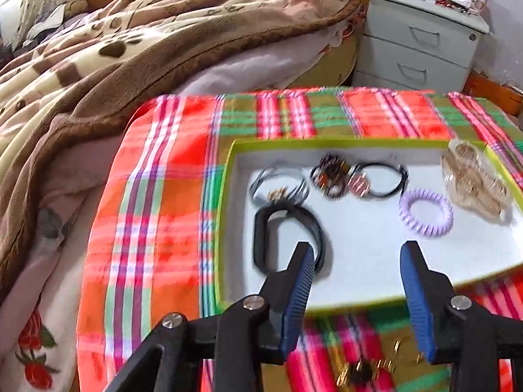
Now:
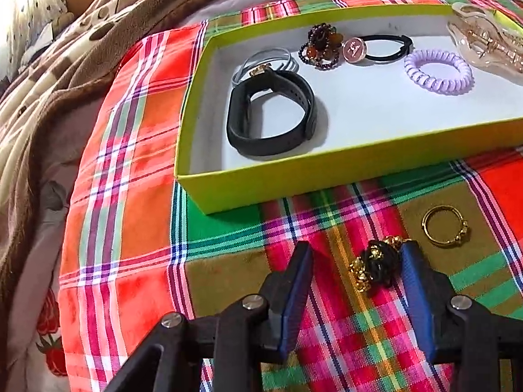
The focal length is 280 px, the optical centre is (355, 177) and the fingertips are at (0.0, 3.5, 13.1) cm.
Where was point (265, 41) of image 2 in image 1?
[281, 154]
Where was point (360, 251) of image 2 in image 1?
[350, 362]
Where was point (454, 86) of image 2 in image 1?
[436, 231]
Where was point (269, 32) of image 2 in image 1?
[286, 148]
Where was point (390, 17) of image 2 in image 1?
[393, 148]
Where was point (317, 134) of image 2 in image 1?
[324, 267]
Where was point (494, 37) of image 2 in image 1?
[477, 185]
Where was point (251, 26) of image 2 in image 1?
[269, 132]
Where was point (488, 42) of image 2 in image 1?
[472, 189]
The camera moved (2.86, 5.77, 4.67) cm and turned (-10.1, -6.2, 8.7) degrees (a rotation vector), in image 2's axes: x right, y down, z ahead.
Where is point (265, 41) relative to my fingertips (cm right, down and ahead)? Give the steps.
Same point in image 1: (281, 154)
Lens distortion: too large to triangulate
Depth by eye: about 20.6 cm
Right of the camera: about -7.5 cm
Down from the camera: about -11.4 cm
Offset = (right, down, depth) - fingertips = (-7.5, -11.4, 20.6) - (0.0, 3.5, 13.1) = (-7.5, -14.9, 7.5) cm
Between the fingers? no
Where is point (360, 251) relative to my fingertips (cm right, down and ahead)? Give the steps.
Same point in image 1: (350, 362)
Lens distortion: too large to triangulate
Depth by eye: about 12.5 cm
Right of the camera = (x - centre x) * depth / focal length = (360 - 355) * 12.5 / 280 = 0.2 cm
Down from the camera = (y - centre y) * depth / focal length = (251 - 177) * 12.5 / 280 = 3.3 cm
Offset = (right, down, depth) - fingertips = (0.2, 3.3, 12.5) - (0.0, 3.5, 13.1) = (0.2, -0.2, -0.6) cm
Between the fingers? yes
